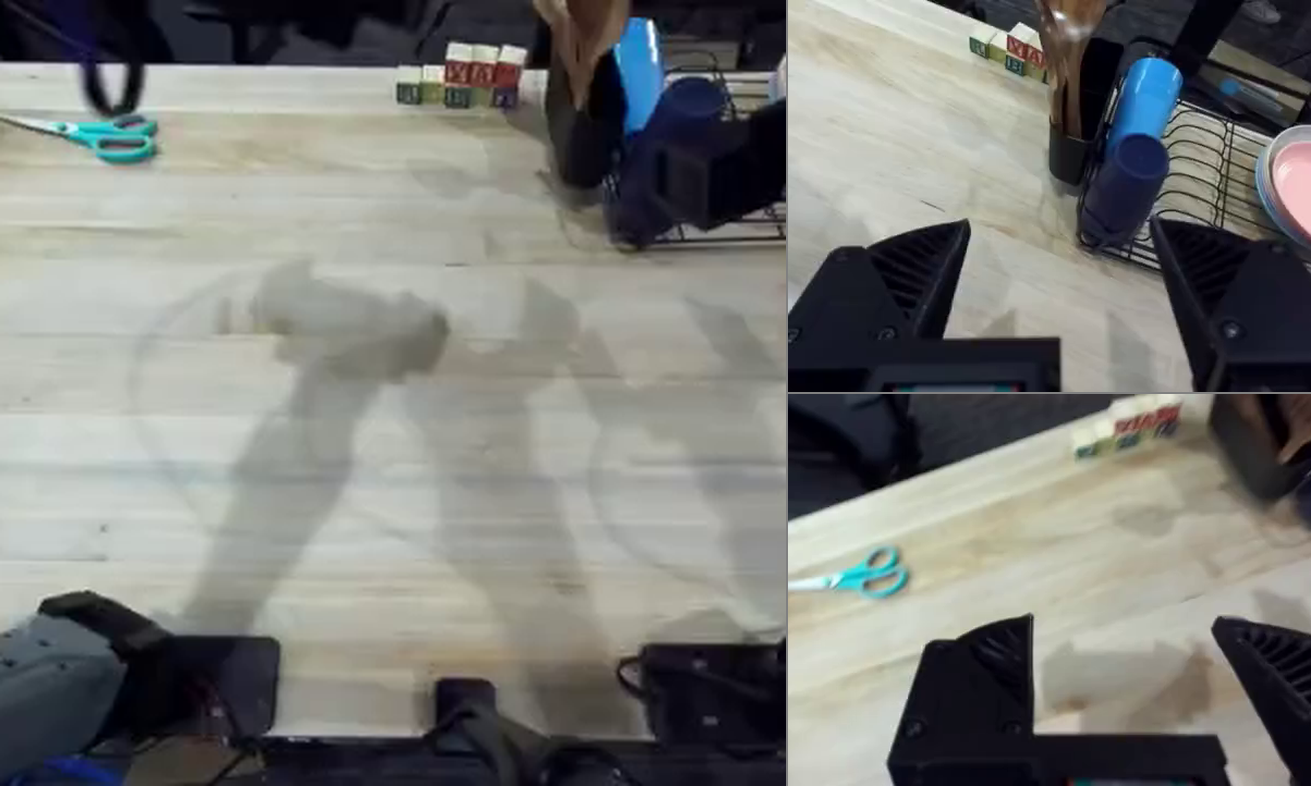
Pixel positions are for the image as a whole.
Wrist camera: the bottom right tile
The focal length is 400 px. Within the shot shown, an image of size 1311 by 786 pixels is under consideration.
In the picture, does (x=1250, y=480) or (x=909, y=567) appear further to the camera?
(x=909, y=567)

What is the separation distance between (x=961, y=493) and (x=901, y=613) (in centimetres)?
19.8

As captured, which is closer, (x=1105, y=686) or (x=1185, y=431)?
(x=1105, y=686)

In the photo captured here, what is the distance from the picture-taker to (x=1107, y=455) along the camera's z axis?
58.7 cm

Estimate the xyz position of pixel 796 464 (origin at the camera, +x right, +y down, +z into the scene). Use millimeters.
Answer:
(-644, -320, 988)

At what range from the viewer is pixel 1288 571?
51.4 cm

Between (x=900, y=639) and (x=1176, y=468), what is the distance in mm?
454

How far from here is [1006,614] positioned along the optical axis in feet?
1.753

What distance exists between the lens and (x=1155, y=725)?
0.480m

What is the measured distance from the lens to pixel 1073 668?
50.8 cm

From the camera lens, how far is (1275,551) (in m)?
0.523

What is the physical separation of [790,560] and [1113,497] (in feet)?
1.615

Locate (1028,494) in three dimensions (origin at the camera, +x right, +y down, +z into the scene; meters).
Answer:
(-0.031, -0.139, 0.581)

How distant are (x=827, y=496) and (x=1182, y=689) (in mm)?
1068

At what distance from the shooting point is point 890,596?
22.01 inches

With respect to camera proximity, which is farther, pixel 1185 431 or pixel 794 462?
pixel 794 462

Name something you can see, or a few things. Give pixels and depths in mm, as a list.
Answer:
- scissors [854, 579]: 560 mm
- blocks [1131, 425]: 548 mm

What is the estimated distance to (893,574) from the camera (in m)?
0.564
